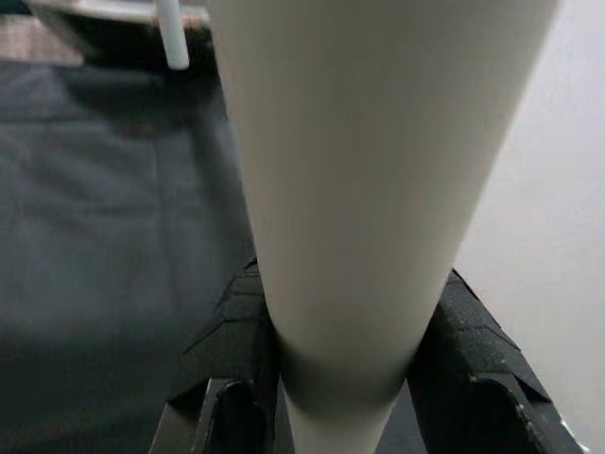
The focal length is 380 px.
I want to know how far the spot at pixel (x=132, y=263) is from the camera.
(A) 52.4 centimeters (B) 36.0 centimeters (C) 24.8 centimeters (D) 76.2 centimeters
C
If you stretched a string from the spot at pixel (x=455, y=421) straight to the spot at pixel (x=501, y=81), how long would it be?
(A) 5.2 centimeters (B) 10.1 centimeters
A
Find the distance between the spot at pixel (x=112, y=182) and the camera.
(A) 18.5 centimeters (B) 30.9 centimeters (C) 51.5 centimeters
B
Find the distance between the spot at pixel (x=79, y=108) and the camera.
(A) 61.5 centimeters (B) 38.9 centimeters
B
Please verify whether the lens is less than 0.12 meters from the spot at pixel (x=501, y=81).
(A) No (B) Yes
B
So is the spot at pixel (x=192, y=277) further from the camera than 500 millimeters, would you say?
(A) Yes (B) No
B
